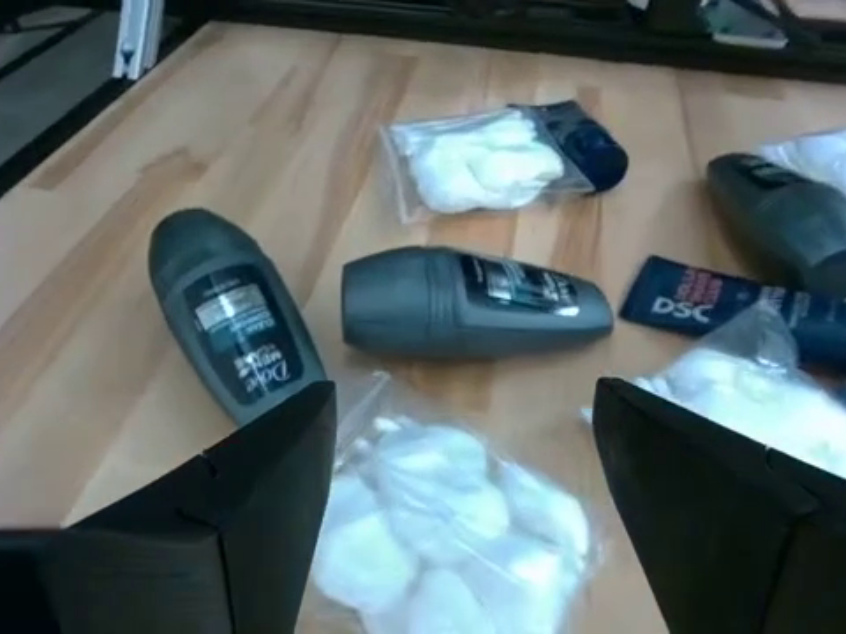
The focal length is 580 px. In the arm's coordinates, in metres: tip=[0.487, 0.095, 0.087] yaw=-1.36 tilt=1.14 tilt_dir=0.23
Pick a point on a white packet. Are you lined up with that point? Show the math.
White packet: at (455, 502)
Spot straight below the gripper: (467, 582)
Gap right in the image ≈ -0.003 m
Gap up in the image ≈ 0.022 m
Image right, in the arm's axes = (cos(yaw), sin(yaw)) = (cos(-1.36), sin(-1.36)) = (0.209, -0.978)
Image up, in the arm's axes = (-sin(yaw), cos(yaw)) = (0.978, 0.209)
Move = gap right · image right + gap up · image up = -0.003 · (0.209, -0.978) + 0.022 · (0.978, 0.209) = (0.021, 0.008) m
New position = tip + move = (0.487, 0.095) + (0.021, 0.008) = (0.508, 0.103) m
Length of the move = √(0.021² + 0.008²) = 0.022 m
Lined up (within 0.02 m)? 0.022 ≥ 0.02, so no
